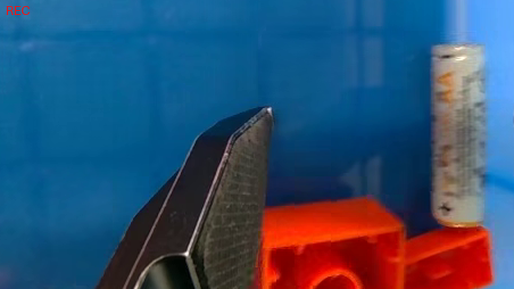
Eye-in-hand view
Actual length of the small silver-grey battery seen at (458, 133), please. Around 1.9 inches.
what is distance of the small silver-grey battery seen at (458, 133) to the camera Around 4.6 inches.
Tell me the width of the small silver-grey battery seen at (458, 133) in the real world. Around 0.6 inches.
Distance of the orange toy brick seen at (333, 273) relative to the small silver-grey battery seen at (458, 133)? Around 1.9 inches.
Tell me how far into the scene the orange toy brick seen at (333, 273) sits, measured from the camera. Around 4.1 inches.
